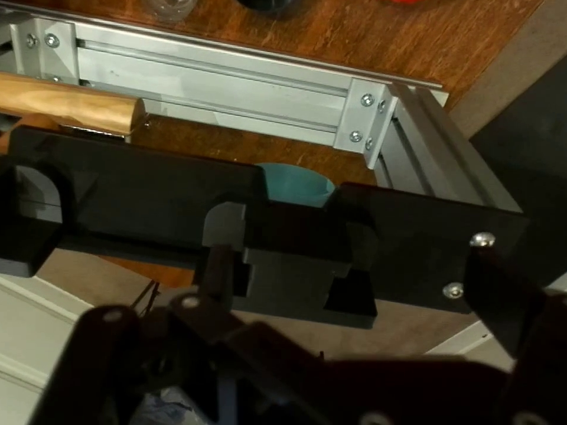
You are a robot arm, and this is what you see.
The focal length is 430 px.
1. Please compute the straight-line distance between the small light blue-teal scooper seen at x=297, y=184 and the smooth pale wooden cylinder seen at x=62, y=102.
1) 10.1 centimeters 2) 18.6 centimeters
2
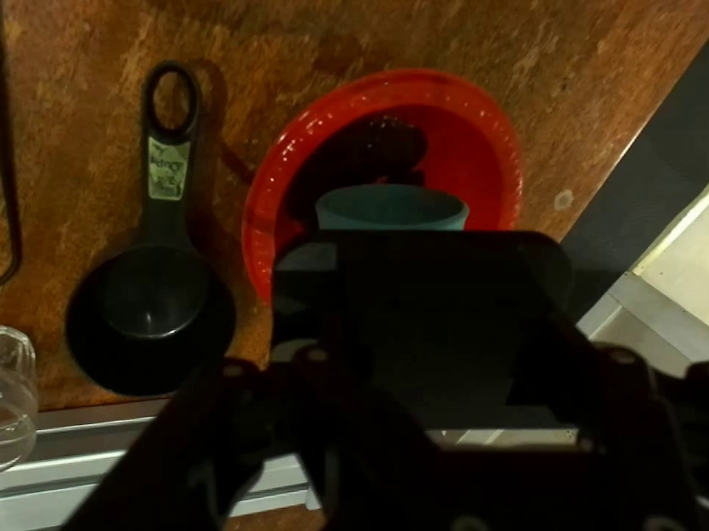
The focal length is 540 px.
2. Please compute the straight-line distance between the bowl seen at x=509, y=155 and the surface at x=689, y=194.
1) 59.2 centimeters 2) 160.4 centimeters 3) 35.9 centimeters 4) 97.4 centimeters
2
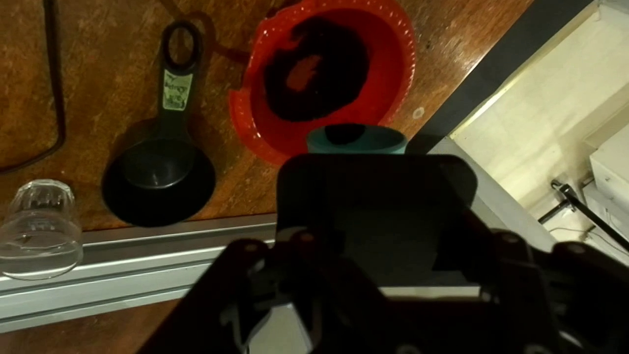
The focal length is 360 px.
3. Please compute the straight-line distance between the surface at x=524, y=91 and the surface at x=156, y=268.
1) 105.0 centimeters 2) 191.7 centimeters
2
